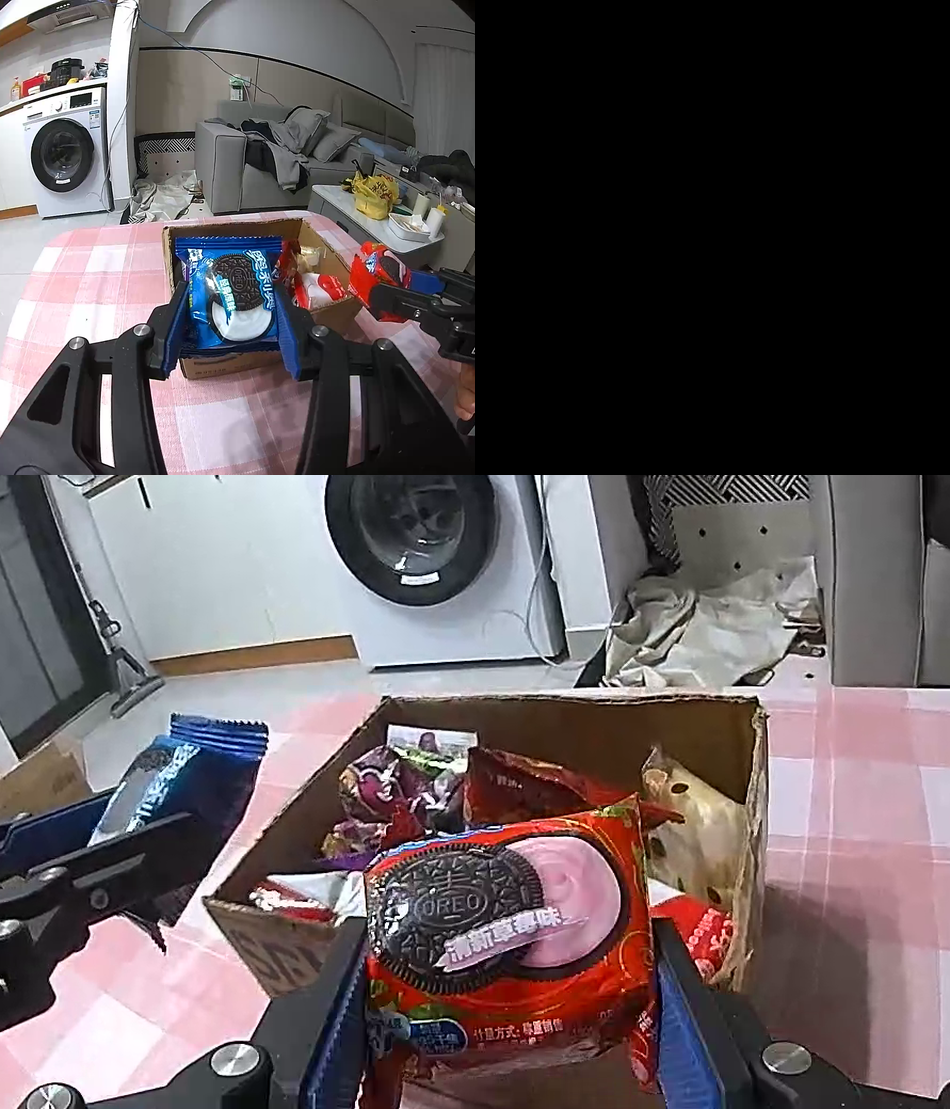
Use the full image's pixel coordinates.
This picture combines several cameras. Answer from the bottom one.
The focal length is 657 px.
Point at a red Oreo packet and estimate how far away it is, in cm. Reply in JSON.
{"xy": [509, 933], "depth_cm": 10.5}
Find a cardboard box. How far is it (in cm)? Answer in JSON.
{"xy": [30, 772], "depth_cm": 133.8}
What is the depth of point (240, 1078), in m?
0.072
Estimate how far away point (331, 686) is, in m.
2.241
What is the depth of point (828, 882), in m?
0.357
